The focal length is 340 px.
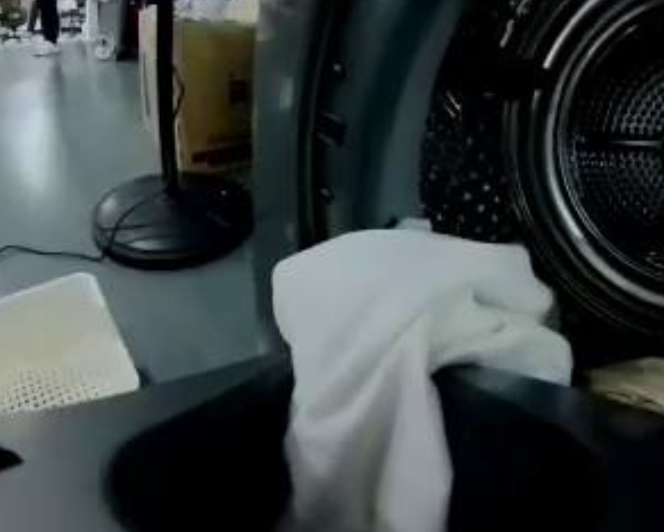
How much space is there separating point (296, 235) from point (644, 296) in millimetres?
532

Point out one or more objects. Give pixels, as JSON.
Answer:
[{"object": "white cloth", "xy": [399, 303]}]

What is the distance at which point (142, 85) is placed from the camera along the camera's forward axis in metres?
1.105

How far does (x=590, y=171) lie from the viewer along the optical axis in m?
0.434

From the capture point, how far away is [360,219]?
18.6 centimetres

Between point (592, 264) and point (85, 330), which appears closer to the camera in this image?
point (592, 264)

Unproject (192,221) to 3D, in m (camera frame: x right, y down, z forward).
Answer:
(-0.335, -0.098, 0.795)

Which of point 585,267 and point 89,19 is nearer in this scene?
point 585,267

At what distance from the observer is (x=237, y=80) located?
0.916 meters

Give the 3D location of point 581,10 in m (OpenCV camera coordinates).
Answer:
(0.337, -0.330, 0.309)

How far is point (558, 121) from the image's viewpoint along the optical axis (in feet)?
1.405

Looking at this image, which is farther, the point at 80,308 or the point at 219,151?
the point at 219,151

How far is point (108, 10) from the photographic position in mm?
2269

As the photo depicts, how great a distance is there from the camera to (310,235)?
0.705 feet

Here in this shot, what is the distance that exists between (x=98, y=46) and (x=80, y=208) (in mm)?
2857

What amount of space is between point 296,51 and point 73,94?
7.218ft

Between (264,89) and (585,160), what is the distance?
1.632ft

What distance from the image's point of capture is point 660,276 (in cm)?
39.2
